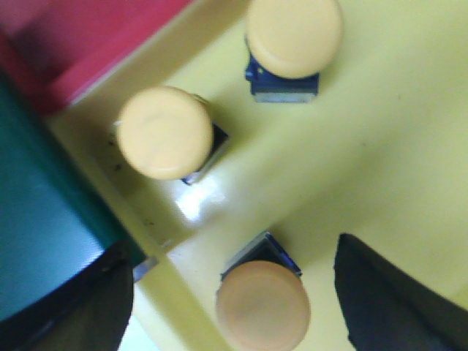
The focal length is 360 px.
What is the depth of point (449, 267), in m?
0.210
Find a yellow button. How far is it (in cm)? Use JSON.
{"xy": [164, 129], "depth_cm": 14.4}
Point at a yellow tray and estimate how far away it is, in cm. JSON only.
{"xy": [366, 161], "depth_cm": 21.4}
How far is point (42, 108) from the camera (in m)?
0.191
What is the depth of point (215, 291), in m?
0.219
